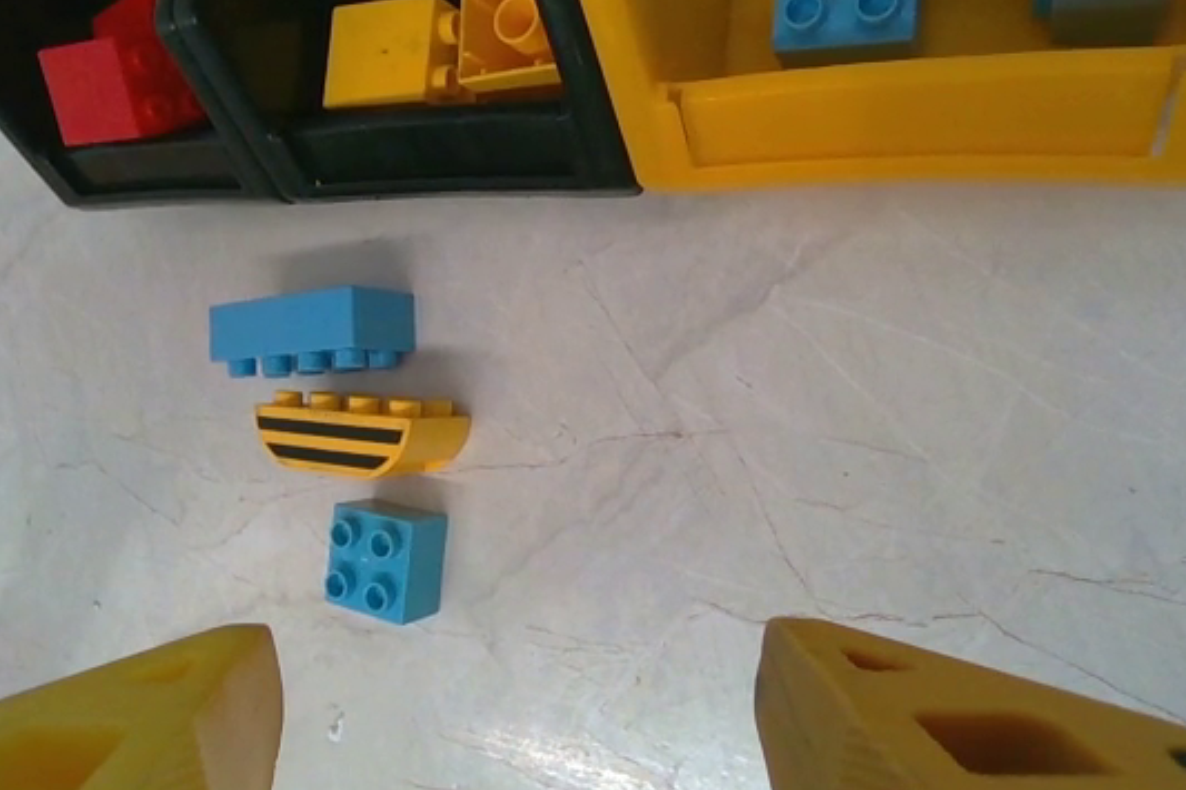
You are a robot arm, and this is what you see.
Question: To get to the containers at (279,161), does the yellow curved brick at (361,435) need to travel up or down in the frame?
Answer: up

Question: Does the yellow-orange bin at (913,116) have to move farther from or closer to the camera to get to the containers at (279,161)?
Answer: farther

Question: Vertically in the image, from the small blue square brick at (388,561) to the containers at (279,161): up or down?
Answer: up

